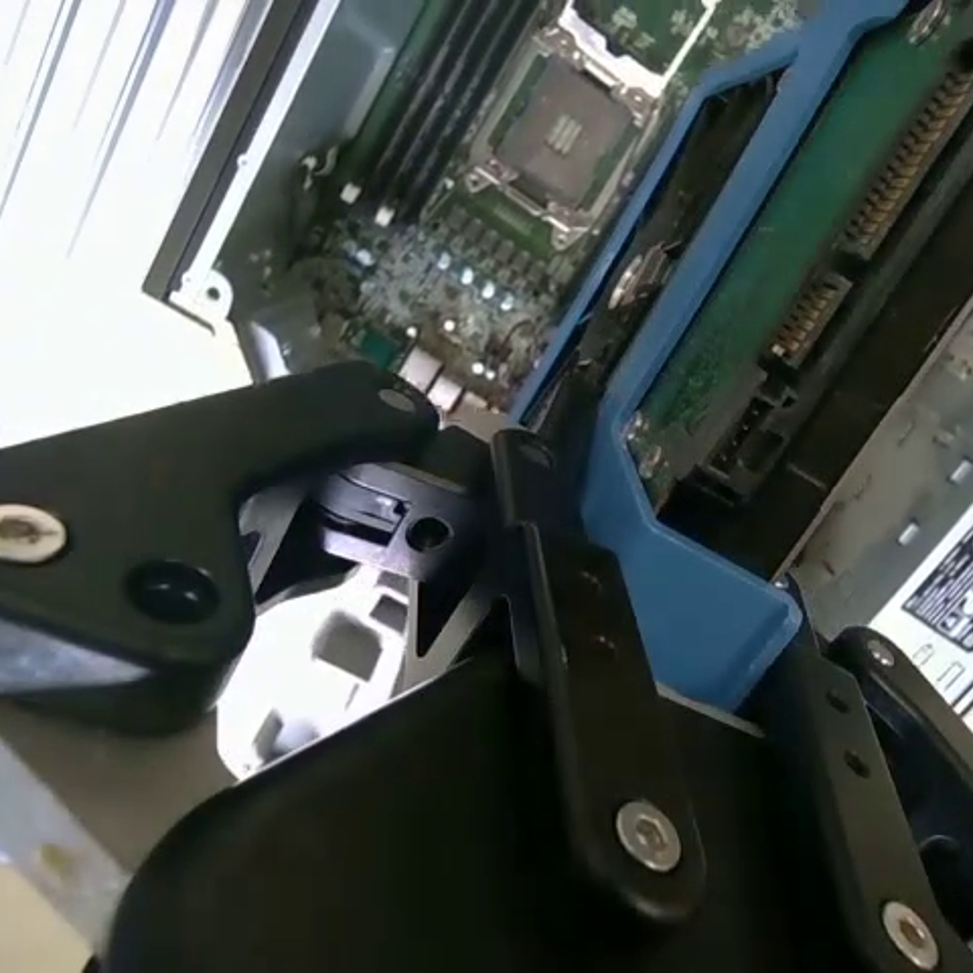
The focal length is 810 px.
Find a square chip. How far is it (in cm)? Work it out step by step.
Position in the image: (566, 140)
Edge pixels: (528, 191), (597, 86)
Apparent size = sqrt((597 - 528)^2 + (191 - 86)^2) = 126 px
Real size ≈ 6.6 cm
Depth = focal length * real size / apparent size = 810 * 6.6 / 126 = 42.4 cm
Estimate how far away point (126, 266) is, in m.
0.31
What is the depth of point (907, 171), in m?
0.11
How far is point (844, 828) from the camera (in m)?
0.08
